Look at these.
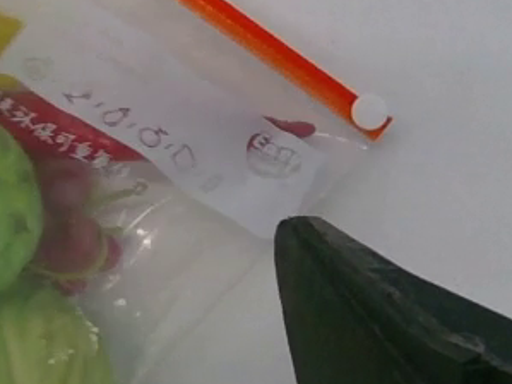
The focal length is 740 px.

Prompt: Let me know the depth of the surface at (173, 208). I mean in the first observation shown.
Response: 36.1 cm

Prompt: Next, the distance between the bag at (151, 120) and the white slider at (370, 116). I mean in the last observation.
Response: 10.8 cm

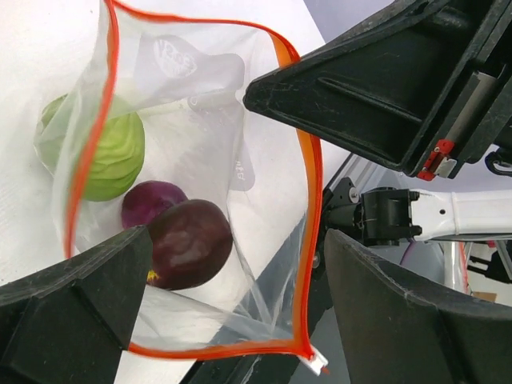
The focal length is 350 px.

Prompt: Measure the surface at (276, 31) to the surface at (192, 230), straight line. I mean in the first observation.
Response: 10.9 cm

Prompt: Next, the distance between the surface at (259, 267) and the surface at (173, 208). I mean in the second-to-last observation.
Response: 5.0 cm

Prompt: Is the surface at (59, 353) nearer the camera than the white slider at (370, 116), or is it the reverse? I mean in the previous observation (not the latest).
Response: The surface at (59, 353)

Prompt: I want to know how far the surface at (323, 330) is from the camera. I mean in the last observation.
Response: 53.5 cm

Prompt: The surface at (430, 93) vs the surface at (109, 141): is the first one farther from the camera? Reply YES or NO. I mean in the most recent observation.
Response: NO

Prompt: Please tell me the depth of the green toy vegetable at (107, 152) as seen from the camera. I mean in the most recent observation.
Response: 29.6 cm

